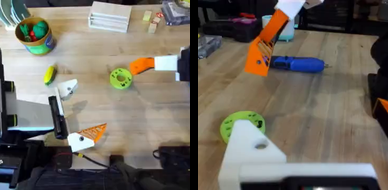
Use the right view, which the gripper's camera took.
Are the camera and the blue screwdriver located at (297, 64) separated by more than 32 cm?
yes
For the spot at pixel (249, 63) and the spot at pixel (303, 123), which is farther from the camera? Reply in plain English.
The spot at pixel (303, 123), by depth.
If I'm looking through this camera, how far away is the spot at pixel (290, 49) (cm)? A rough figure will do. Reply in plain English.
I'd say 76 cm.
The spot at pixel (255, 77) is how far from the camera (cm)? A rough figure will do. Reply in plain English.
Depth: 57 cm.
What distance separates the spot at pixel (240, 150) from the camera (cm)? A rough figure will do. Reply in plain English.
Looks like 10 cm.
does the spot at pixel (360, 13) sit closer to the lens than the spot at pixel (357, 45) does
no
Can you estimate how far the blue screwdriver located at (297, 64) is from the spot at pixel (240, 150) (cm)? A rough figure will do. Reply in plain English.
The distance is about 49 cm.
